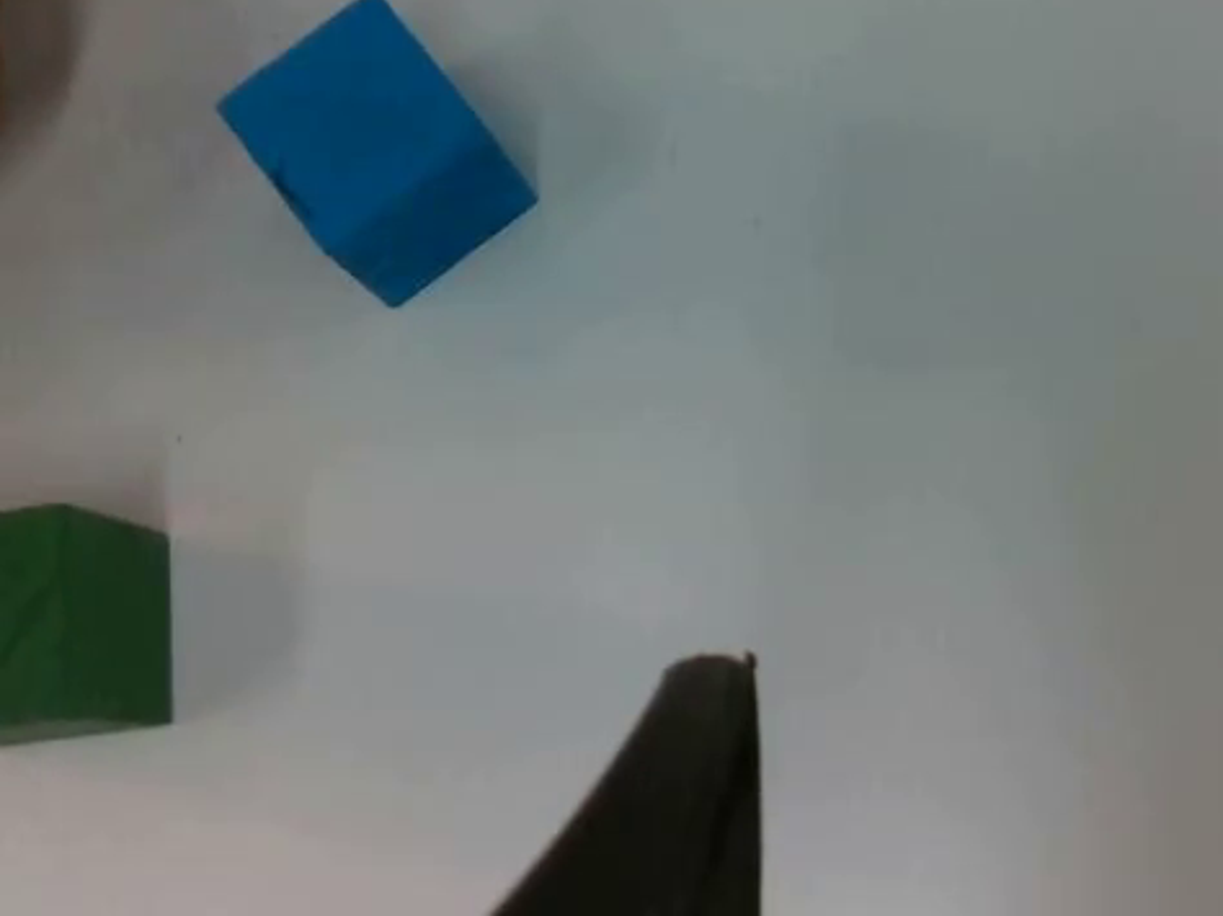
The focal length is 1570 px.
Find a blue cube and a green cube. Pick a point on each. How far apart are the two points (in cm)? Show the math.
Blue cube: at (365, 135), depth: about 38.0 cm
Green cube: at (83, 579), depth: about 36.5 cm
Difference across the image: about 12.0 cm
Depth difference = 38.0 - 36.5 = 1.5 cm
Distance = sqrt(difference across the image^2 + depth difference^2) = sqrt(12.0^2 + 1.5^2) = 12.1 cm
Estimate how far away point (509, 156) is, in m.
0.430
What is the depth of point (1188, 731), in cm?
37.7
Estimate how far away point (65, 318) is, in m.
0.428
